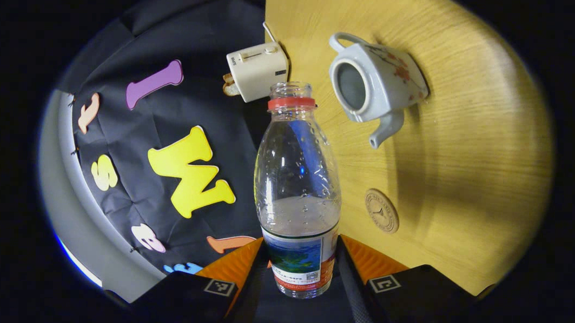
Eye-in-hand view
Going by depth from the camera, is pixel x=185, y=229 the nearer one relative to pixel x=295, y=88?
No.
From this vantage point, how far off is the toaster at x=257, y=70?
37.0 cm.
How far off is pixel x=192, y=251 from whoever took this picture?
67.1 cm.
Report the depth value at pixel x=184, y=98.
60.1 cm.
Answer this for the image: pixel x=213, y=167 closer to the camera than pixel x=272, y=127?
No.
